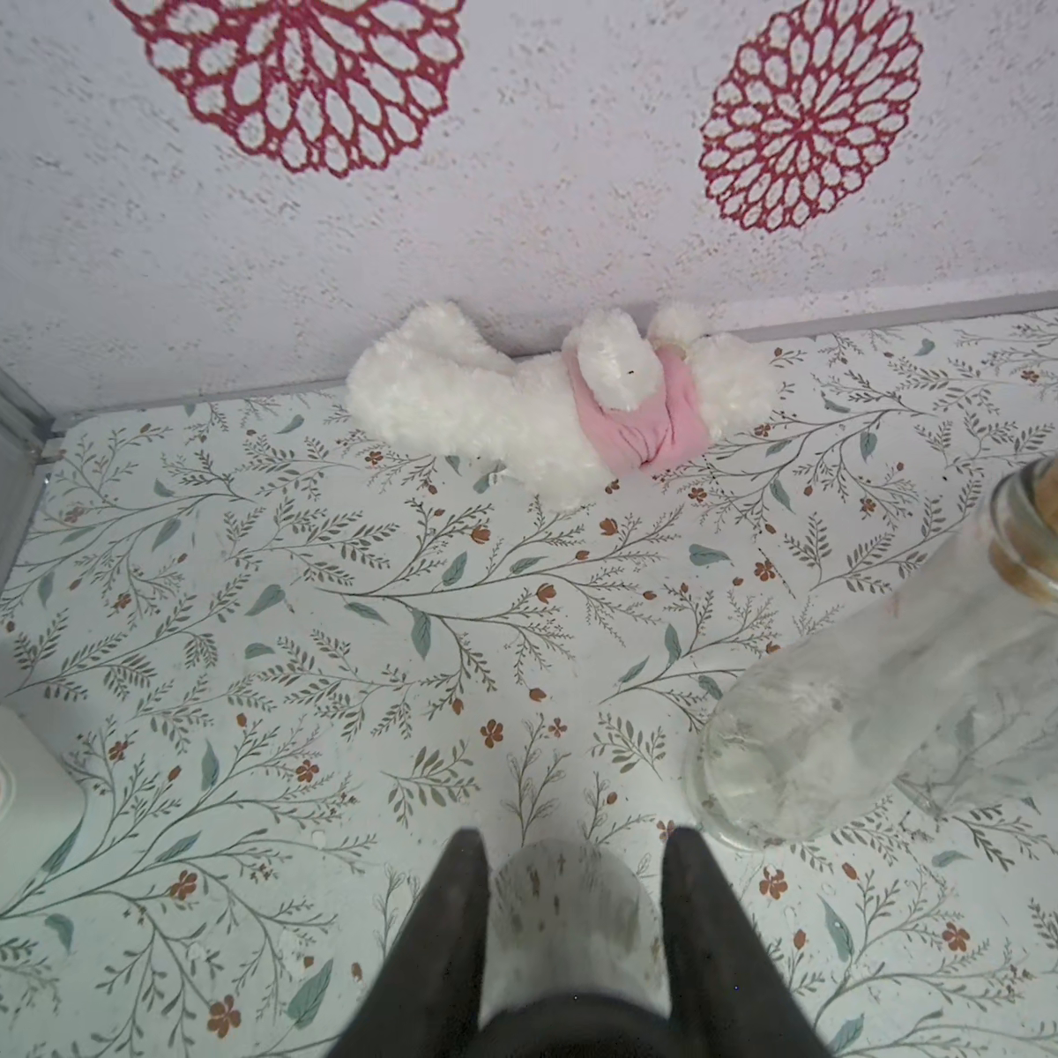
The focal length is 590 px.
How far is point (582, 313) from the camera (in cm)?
58.7
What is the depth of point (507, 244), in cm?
51.6
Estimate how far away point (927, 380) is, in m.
0.54
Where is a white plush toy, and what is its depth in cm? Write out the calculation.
Pixel: (615, 406)
Opposite edges: (346, 404), (770, 409)
Span in pixels = √((770 - 346)² + (409 - 404)²) = 424 px
True span ≈ 30.2 cm
Distance from the camera = focal length · true span / span in pixels = 590 · 30.2 / 424 = 42.0 cm
